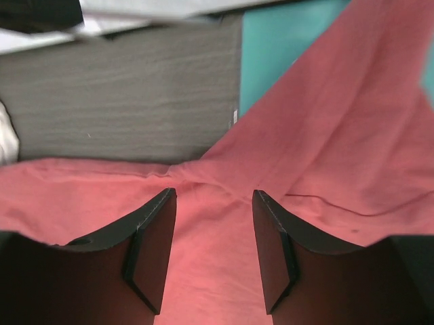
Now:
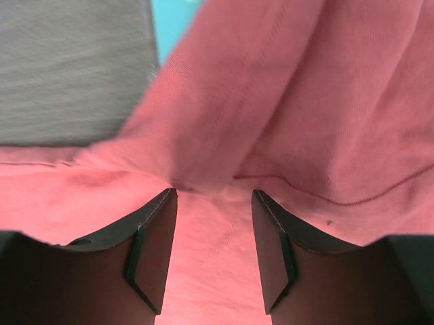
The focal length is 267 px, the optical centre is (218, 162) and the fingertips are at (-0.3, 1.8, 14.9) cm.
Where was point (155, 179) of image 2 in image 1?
[224, 192]
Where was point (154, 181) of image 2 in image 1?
[222, 193]
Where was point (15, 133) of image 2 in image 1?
[110, 150]
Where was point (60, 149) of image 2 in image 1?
[150, 164]
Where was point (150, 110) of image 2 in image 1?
[231, 141]
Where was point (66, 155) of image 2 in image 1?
[156, 169]
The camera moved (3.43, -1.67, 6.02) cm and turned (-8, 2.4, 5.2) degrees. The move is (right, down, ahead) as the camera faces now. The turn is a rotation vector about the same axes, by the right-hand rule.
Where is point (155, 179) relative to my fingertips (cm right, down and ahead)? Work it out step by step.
Same point in image 1: (224, 192)
Lens distortion: small
Corrected for the turn = (224, 192) rotated by (8, -2.4, -5.2) degrees = (214, 154)
Parallax in x = 214 − 155 = 59 px
Pixels from centre = 214 − 218 = -4 px
Depth = (focal length × move right − pixels from centre × move ahead) / parallax = (267 × 3.43 − (-4) × 6.02) / 59 = (915.81 − (-24.08)) / 59 = 939.89 / 59 = 15.9 cm
Right of the camera = (x − centre x) × depth / focal length = (155 − 218) × 15.9 / 267 = -3.8 cm
Down from the camera = (y − centre y) × depth / focal length = (179 − 162) × 15.9 / 267 = 1.0 cm
From the fingertips = (right, down, depth) − fingertips = (-3.8, 1.0, 15.9) − (-0.3, 1.8, 14.9) = (-3.5, -0.8, 1.0) cm
Between the fingers? maybe
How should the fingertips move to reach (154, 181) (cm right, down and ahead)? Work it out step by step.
Same point in image 1: (222, 193)
Lens distortion: small
Corrected for the turn = (222, 193) rotated by (8, -2.4, -5.2) degrees = (212, 156)
Parallax in x = 212 − 154 = 58 px
Pixels from centre = 212 − 218 = -6 px
Depth = (focal length × move right − pixels from centre × move ahead) / parallax = (267 × 3.43 − (-6) × 6.02) / 58 = (915.81 − (-36.12)) / 58 = 951.93 / 58 = 16.4 cm
Right of the camera = (x − centre x) × depth / focal length = (154 − 218) × 16.4 / 267 = -3.9 cm
Down from the camera = (y − centre y) × depth / focal length = (181 − 162) × 16.4 / 267 = 1.2 cm
From the fingertips = (right, down, depth) − fingertips = (-3.9, 1.2, 16.4) − (-0.3, 1.8, 14.9) = (-3.6, -0.6, 1.5) cm
Between the fingers? maybe
